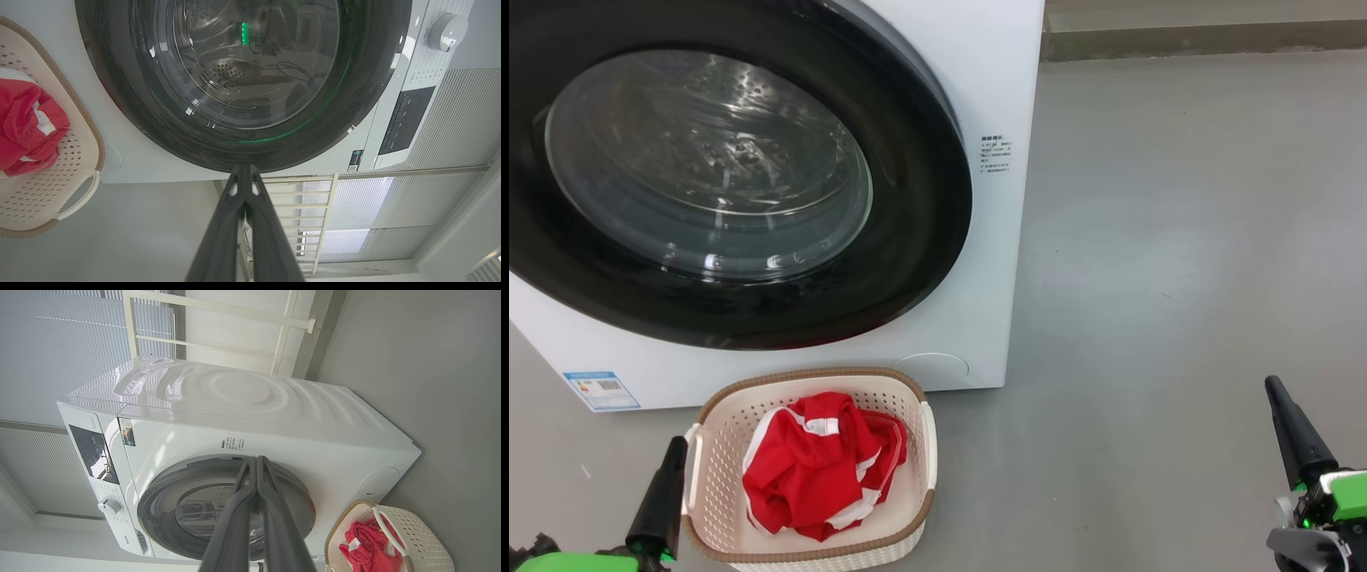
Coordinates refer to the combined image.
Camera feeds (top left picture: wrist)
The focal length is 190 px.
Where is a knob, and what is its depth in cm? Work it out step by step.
Location: (446, 31)
Edges: (444, 51), (452, 13)
Apparent size = sqrt((452 - 444)^2 + (51 - 13)^2) = 39 px
Physical size ≈ 5.6 cm
Distance = focal length * physical size / apparent size = 190 * 5.6 / 39 = 27.3 cm
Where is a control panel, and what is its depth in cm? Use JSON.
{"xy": [407, 118], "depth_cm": 38.1}
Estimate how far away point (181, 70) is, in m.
0.35
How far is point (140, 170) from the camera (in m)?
0.47
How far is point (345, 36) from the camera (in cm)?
27.8
